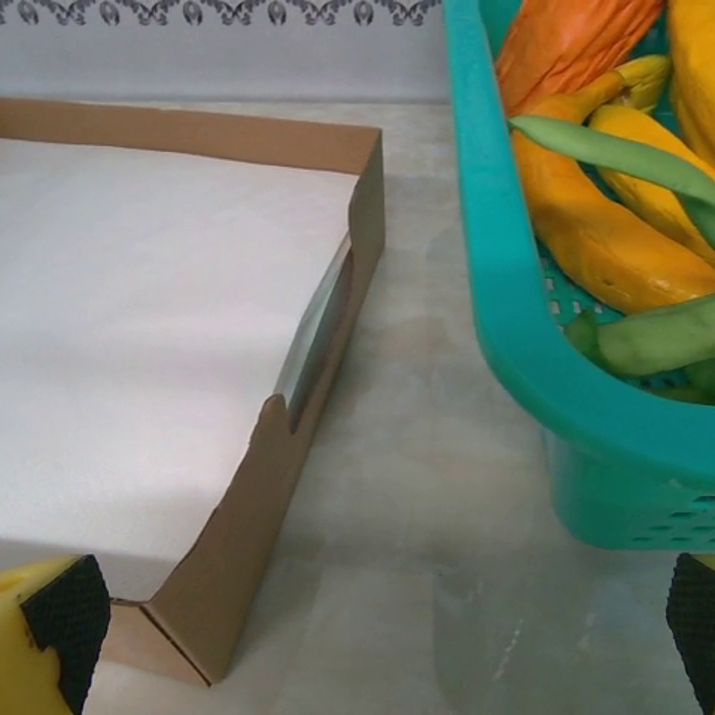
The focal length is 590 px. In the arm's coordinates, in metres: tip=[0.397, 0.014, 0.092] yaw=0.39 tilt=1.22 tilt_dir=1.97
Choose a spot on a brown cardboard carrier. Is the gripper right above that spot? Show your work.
Brown cardboard carrier: at (180, 633)
Going straight down, the gripper lands: below the picture
Offset right in the picture ≈ -0.049 m
Offset up in the picture ≈ 0.008 m
Picture right, in the arm's axes = (cos(yaw), sin(yaw)) = (cos(0.39), sin(0.39)) = (0.925, 0.380)
Picture up, in the arm's axes = (-sin(yaw), cos(yaw)) = (-0.380, 0.925)
Move = offset right · picture right + offset up · picture up = -0.049 · (0.925, 0.380) + 0.008 · (-0.380, 0.925) = (-0.048, -0.011) m
Target = tip + move = (0.397, 0.014) + (-0.048, -0.011) = (0.349, 0.003) m
Distance to move = √((-0.048)² + (-0.011)²) = 0.049 m
Lined up (within 0.02 m)? 0.049 ≥ 0.02, so no
